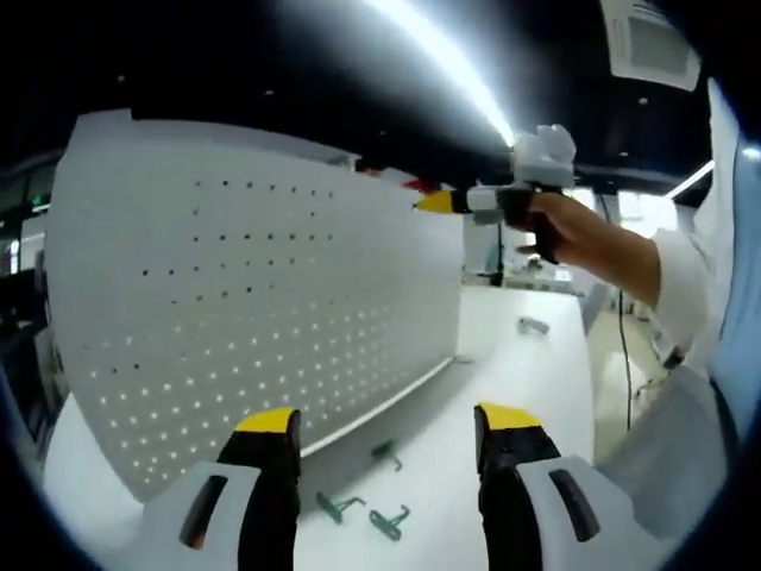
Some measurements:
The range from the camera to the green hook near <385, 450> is 12 inches.
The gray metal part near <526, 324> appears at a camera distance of 31 inches.
